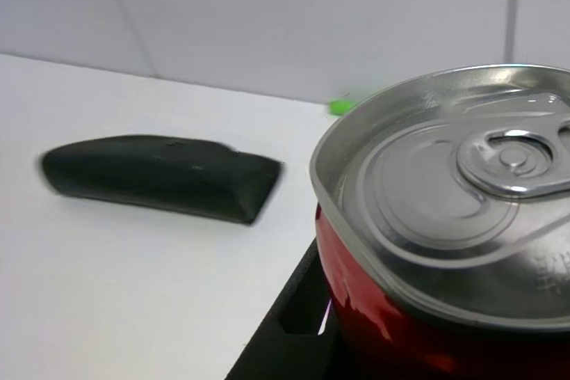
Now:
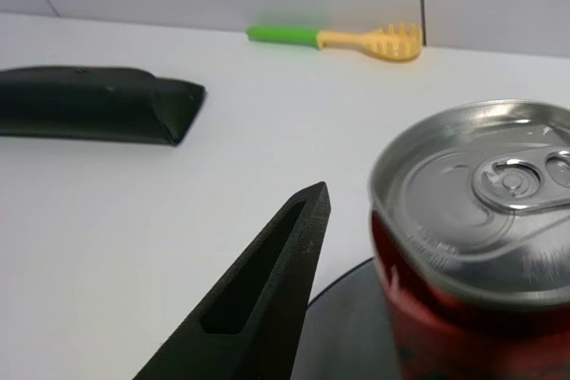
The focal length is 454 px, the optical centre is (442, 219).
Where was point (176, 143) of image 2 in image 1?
[249, 223]
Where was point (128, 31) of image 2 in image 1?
[216, 97]
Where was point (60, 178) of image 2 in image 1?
[139, 250]
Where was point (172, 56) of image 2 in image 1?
[253, 125]
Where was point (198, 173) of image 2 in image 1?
[268, 256]
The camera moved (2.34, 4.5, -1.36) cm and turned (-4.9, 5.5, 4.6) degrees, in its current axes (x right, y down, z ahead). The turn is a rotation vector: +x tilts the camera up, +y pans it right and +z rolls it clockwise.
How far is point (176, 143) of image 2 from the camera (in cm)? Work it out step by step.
In image 1: (249, 223)
Lens distortion: small
Corrected for the turn = (249, 223) rotated by (4.9, -5.5, -4.6) degrees = (194, 201)
Shift in y = 201 − 143 = 58 px
Pixels from centre = 201 − 219 = -18 px
Depth = (focal length × move down − pixels from centre × move ahead) ÷ shift = (454 × 4.5 − (-18) × (-1.36)) ÷ 58 = (2043 − 24.48) ÷ 58 = 2018.52 ÷ 58 = 34.8 cm
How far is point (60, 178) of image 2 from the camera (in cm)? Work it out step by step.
In image 1: (139, 250)
Lens distortion: small
Corrected for the turn = (139, 250) rotated by (4.9, -5.5, -4.6) degrees = (75, 240)
Shift in y = 240 − 178 = 62 px
Pixels from centre = 240 − 219 = 21 px
Depth = (focal length × move down − pixels from centre × move ahead) ÷ shift = (454 × 4.5 − 21 × (-1.36)) ÷ 62 = (2043 − (-28.56)) ÷ 62 = 2071.56 ÷ 62 = 33.4 cm
